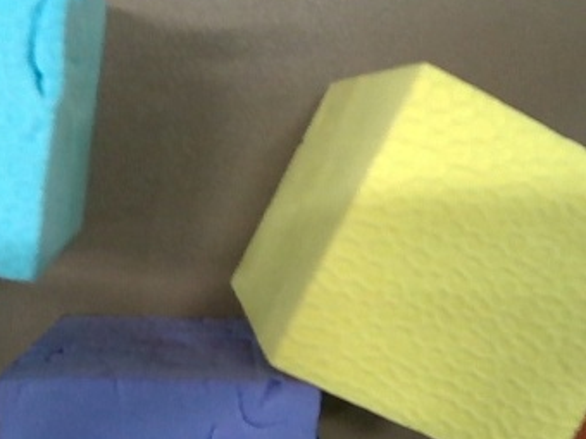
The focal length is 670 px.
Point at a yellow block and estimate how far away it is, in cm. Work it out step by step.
Position in the image: (452, 265)
Opposite edges: (374, 411), (532, 120)
Apparent size = √((532 - 374)² + (411 - 120)²) = 331 px
Actual size ≈ 5.8 cm
Depth = focal length · actual size / apparent size = 670 · 5.8 / 331 = 11.7 cm
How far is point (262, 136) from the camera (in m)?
0.17
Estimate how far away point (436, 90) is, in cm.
11.3
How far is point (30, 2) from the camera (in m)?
0.11
